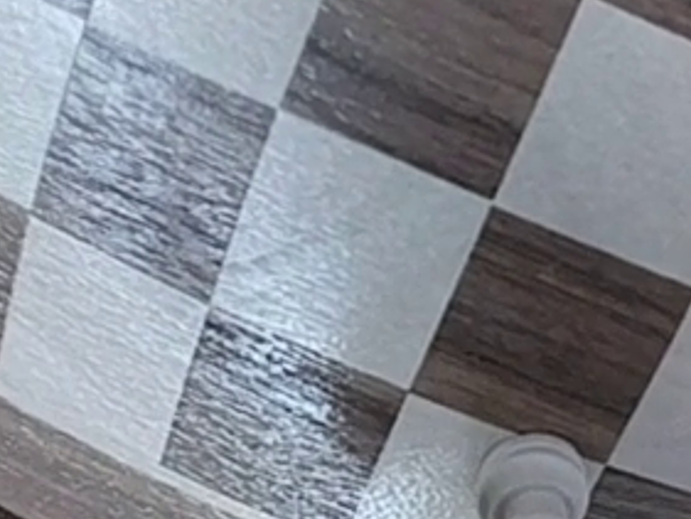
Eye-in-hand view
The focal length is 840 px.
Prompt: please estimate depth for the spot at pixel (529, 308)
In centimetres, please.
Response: 11.0 cm

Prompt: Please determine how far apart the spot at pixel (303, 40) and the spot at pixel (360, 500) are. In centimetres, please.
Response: 6.8 cm

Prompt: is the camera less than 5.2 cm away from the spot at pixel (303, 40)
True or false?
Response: false

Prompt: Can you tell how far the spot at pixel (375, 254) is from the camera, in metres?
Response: 0.112 m

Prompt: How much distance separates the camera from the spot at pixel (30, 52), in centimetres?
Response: 11.3 cm

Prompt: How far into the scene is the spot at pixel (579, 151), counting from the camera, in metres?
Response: 0.103 m

